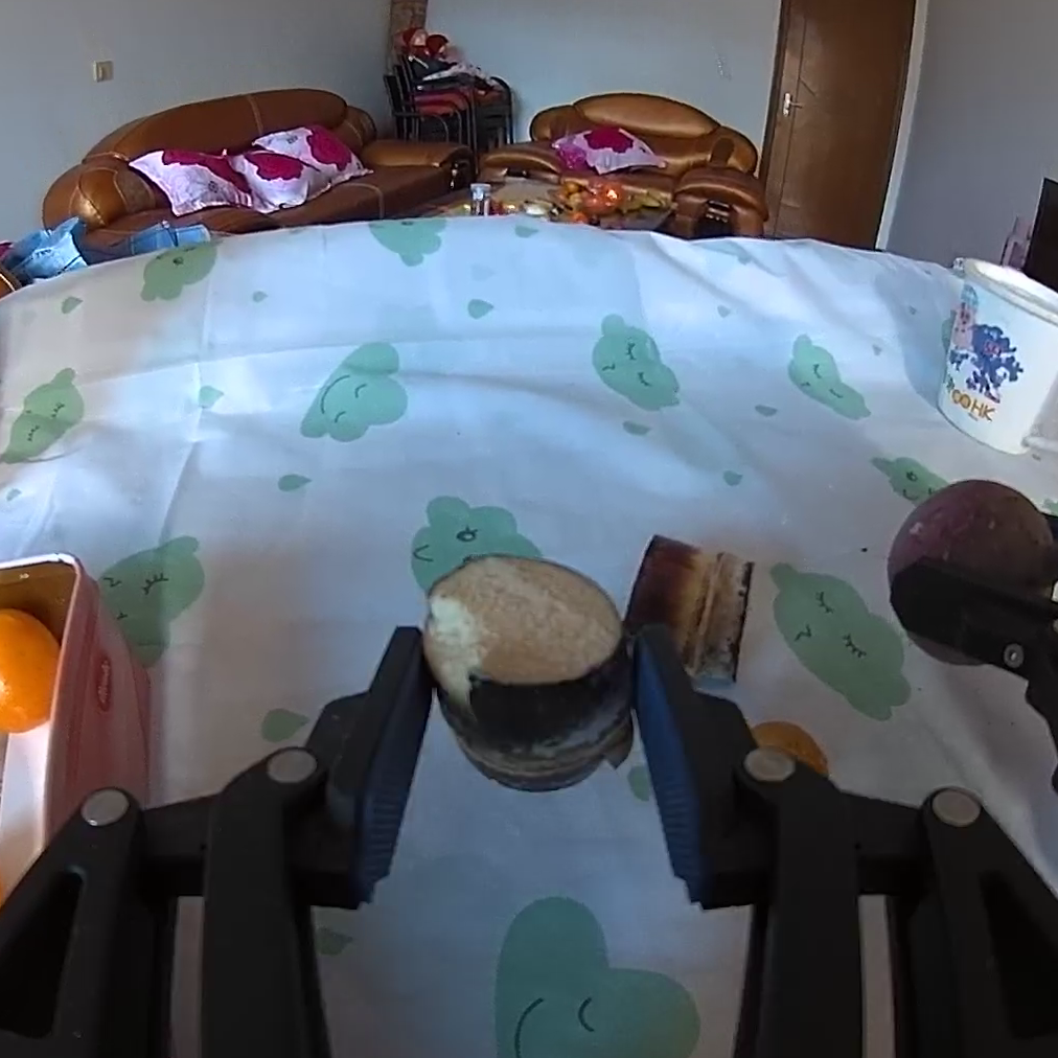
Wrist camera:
Query: Jaw opening for the dark fruit @ (528, 657)? [centimetres] Digits only.
Result: 3.3
Query: Let me know the depth of the dark fruit @ (528, 657). [centimetres] Digits only.
Result: 10.1
